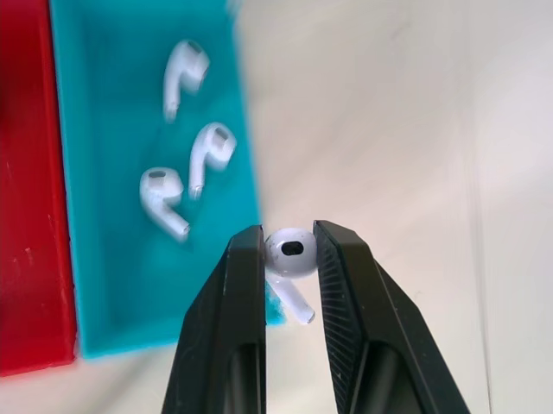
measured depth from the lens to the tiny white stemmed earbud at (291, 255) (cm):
9.6
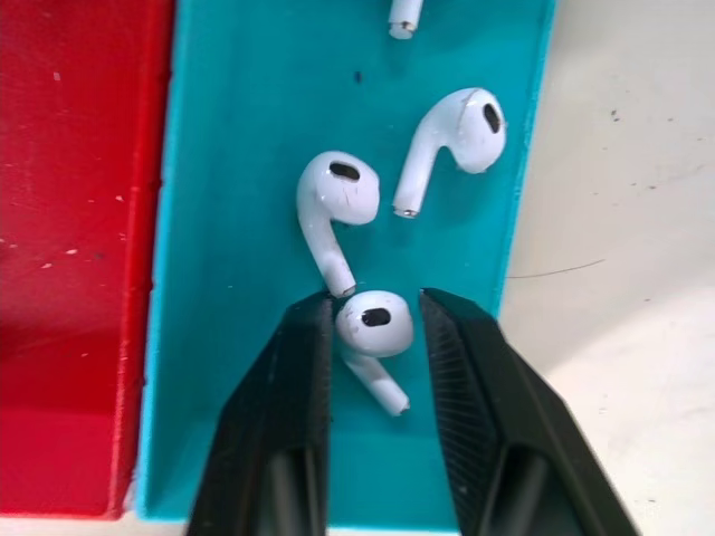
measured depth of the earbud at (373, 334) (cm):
9.8
